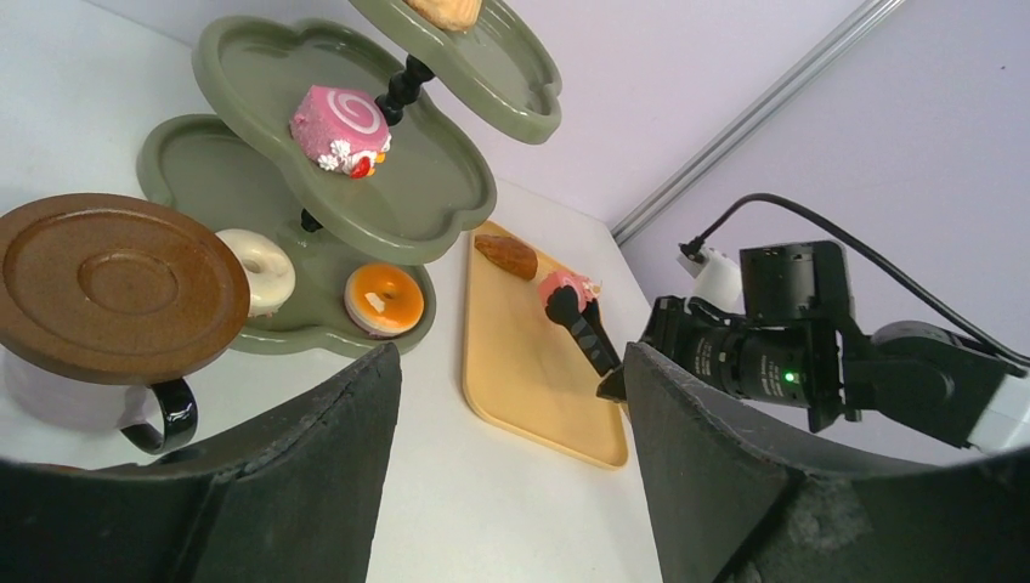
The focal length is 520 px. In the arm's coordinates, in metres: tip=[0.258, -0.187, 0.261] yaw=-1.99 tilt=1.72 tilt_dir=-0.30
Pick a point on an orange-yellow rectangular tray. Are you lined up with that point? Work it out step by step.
Orange-yellow rectangular tray: pixel (531, 377)
Spot straight below the gripper: below the picture
Error right in the picture ≈ 0.219 m
Error up in the picture ≈ 0.280 m
Picture right, in the arm's axes = (cos(yaw), sin(yaw)) = (cos(-1.99), sin(-1.99)) = (-0.407, -0.913)
Picture up, in the arm's axes = (-sin(yaw), cos(yaw)) = (0.913, -0.407)
Move = error right · picture right + error up · picture up = 0.219 · (-0.407, -0.913) + 0.280 · (0.913, -0.407) = (0.167, -0.314) m
Goal = tip + move = (0.258, -0.187) + (0.167, -0.314) = (0.425, -0.501) m
Length of the move = √(0.167² + (-0.314)²) = 0.356 m
Lined up (within 0.02 m)? 0.356 ≥ 0.02, so no
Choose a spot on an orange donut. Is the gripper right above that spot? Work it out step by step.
Orange donut: pixel (384, 303)
Spot straight below the gripper: below the picture
Error right in the picture ≈ 0.028 m
Error up in the picture ≈ 0.239 m
Picture right, in the arm's axes = (cos(yaw), sin(yaw)) = (cos(-1.99), sin(-1.99)) = (-0.407, -0.913)
Picture up, in the arm's axes = (-sin(yaw), cos(yaw)) = (0.913, -0.407)
Move = error right · picture right + error up · picture up = 0.028 · (-0.407, -0.913) + 0.239 · (0.913, -0.407) = (0.207, -0.123) m
Goal = tip + move = (0.258, -0.187) + (0.207, -0.123) = (0.465, -0.310) m
Length of the move = √(0.207² + (-0.123)²) = 0.241 m
Lined up (within 0.02 m)? 0.241 ≥ 0.02, so no
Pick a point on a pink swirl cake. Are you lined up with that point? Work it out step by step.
Pink swirl cake: pixel (338, 124)
Spot straight below the gripper: below the picture
Error right in the picture ≈ -0.076 m
Error up in the picture ≈ 0.221 m
Picture right, in the arm's axes = (cos(yaw), sin(yaw)) = (cos(-1.99), sin(-1.99)) = (-0.407, -0.913)
Picture up, in the arm's axes = (-sin(yaw), cos(yaw)) = (0.913, -0.407)
Move = error right · picture right + error up · picture up = -0.076 · (-0.407, -0.913) + 0.221 · (0.913, -0.407) = (0.233, -0.021) m
Goal = tip + move = (0.258, -0.187) + (0.233, -0.021) = (0.491, -0.208) m
Length of the move = √(0.233² + (-0.021)²) = 0.234 m
Lined up (within 0.02 m)? 0.234 ≥ 0.02, so no
